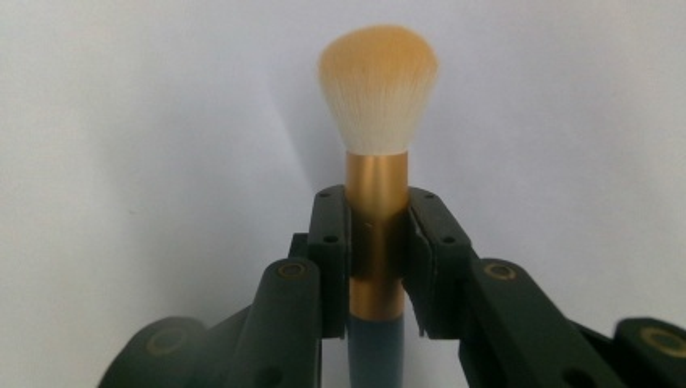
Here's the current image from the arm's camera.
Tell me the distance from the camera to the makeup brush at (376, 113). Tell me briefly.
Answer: 6.8 cm or so.
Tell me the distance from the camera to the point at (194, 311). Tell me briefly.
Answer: 13.9 cm or so.
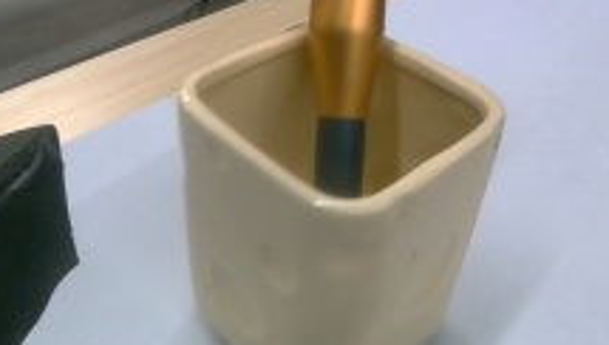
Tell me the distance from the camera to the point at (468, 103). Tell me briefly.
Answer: 19.6 cm or so.
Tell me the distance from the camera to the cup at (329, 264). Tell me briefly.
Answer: 16.4 cm or so.
